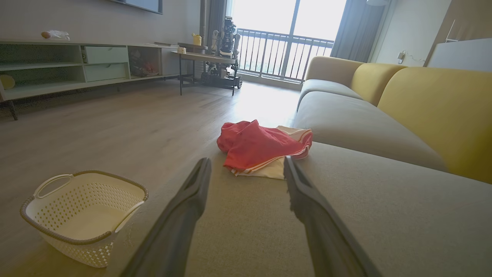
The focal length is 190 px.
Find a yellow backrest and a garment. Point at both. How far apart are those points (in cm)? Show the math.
Yellow backrest: at (373, 74), depth ≈ 169.5 cm
Garment: at (256, 145), depth ≈ 38.9 cm
Offset across the image ≈ 128.2 cm
Depth offset = 169.5 − 38.9 = 130.6 cm
Distance = √(offset across the image² + depth offset²) = √(128.2² + 130.6²) = 183.0 cm
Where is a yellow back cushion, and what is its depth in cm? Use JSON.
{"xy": [436, 99], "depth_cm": 83.7}
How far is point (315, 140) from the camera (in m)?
0.739
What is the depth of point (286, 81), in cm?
354.5
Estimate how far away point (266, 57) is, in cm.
367.9
